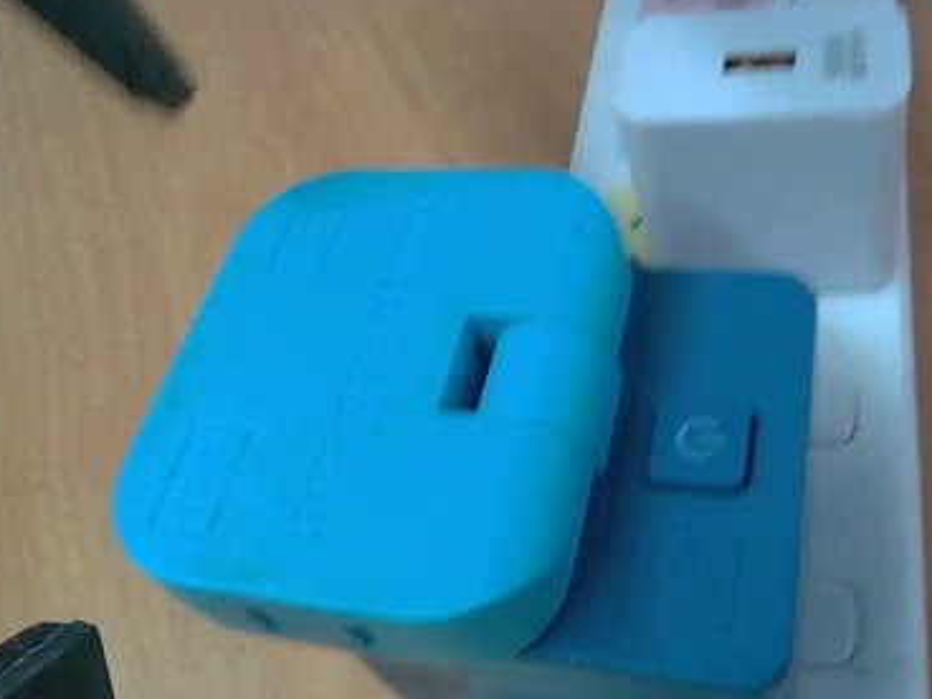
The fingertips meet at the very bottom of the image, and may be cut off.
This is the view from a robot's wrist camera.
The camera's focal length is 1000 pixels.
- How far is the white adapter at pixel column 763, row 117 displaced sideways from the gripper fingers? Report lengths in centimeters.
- right 4 cm
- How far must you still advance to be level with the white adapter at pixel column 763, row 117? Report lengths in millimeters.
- 97 mm
